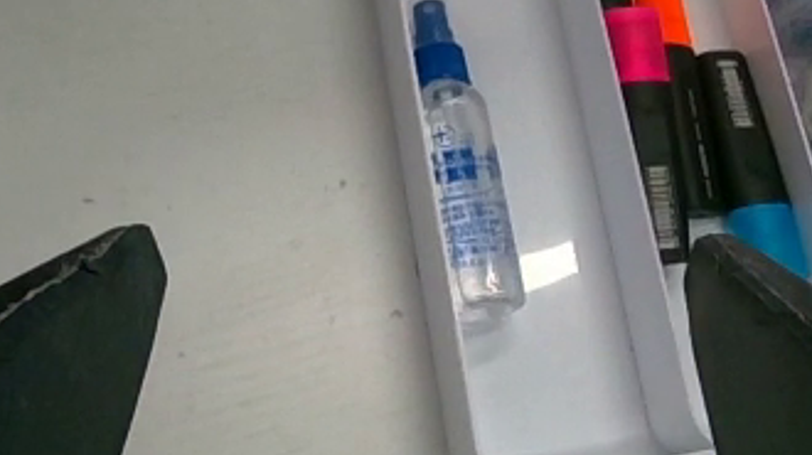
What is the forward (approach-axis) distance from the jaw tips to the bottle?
about 13.9 cm
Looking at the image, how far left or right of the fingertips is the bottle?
0.9 cm right
